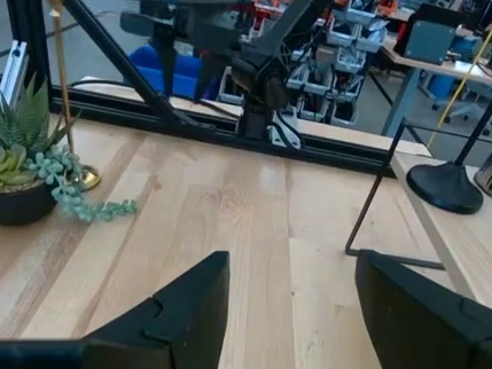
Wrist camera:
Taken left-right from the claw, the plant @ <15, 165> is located 25.3 cm left.
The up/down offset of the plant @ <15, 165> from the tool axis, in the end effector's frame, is 3.8 cm down.
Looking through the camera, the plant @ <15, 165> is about 37.1 cm away.
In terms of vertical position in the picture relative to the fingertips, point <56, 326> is further down.
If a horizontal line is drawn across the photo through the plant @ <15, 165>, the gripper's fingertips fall below it.
